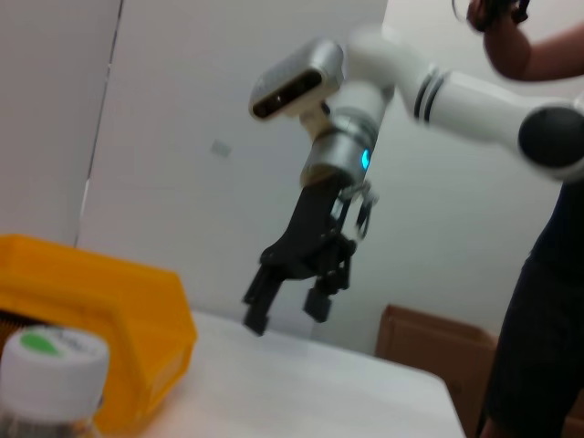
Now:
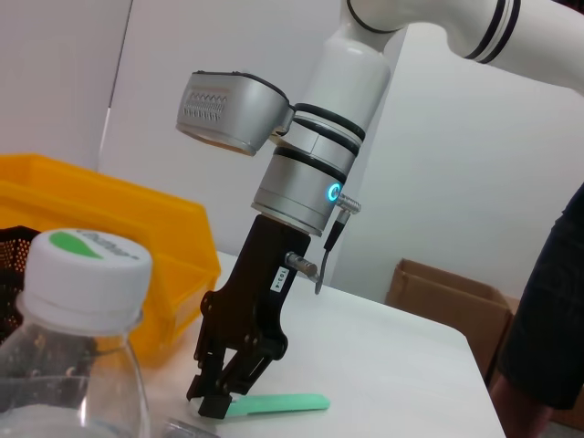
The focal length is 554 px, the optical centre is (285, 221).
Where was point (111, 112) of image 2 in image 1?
[90, 184]
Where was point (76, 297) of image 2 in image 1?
[41, 391]
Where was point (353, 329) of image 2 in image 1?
[330, 384]
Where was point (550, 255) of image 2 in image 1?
[522, 295]
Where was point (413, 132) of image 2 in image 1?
[389, 180]
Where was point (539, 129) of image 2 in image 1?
[509, 170]
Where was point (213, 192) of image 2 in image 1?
[190, 255]
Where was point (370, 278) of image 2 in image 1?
[357, 326]
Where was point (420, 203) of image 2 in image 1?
[400, 248]
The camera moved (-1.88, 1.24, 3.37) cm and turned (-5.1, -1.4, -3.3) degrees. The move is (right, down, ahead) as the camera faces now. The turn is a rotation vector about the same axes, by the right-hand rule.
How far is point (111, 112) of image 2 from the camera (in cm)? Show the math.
Match in image 1: (90, 184)
Lens distortion: small
With the camera's turn undone = (90, 184) rotated by (5.1, 1.4, 3.3) degrees = (107, 124)
Parallax in y = 124 − 112 = 12 px
Pixels from centre = 124 − 221 = -97 px
Depth = (focal length × move down − pixels from centre × move ahead) / parallax = (554 × 1.24 − (-97) × 3.37) / 12 = (686.96 − (-326.89)) / 12 = 1013.85 / 12 = 84.5 cm
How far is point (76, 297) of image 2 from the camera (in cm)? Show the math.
Match in image 1: (41, 391)
Lens distortion: small
With the camera's turn undone = (41, 391) rotated by (5.1, 1.4, 3.3) degrees = (54, 324)
Parallax in y = 324 − 297 = 27 px
Pixels from centre = 324 − 221 = 103 px
Depth = (focal length × move down − pixels from centre × move ahead) / parallax = (554 × 1.24 − 103 × 3.37) / 27 = (686.96 − 347.11) / 27 = 339.85 / 27 = 12.6 cm
